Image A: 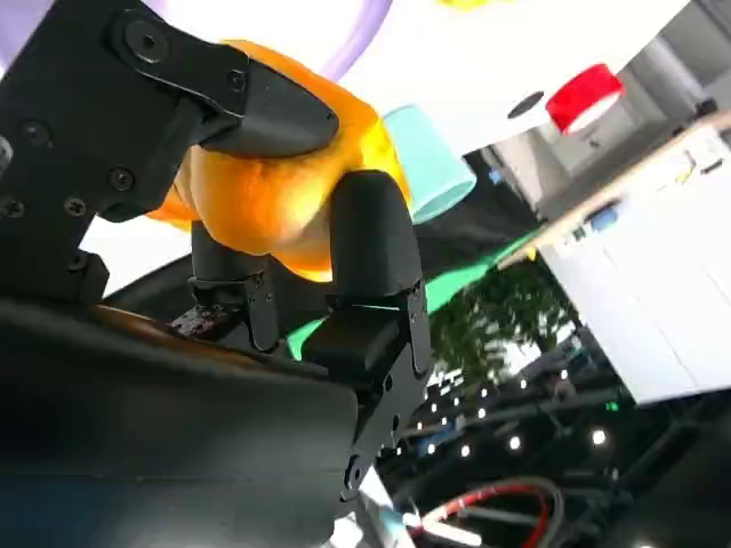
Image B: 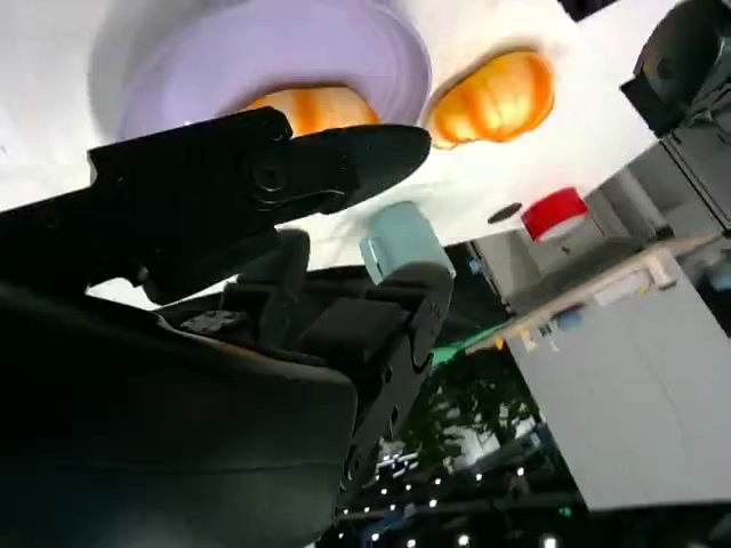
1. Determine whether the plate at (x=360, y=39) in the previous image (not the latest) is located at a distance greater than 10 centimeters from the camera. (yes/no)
Yes
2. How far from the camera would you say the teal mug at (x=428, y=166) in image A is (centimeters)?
The depth of the teal mug at (x=428, y=166) in image A is 41.7 centimeters.
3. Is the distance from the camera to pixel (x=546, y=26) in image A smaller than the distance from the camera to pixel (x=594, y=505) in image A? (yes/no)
Yes
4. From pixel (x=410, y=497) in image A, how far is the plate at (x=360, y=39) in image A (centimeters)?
The 3D distance between pixel (x=410, y=497) in image A and the plate at (x=360, y=39) in image A comes to 545.8 centimeters.
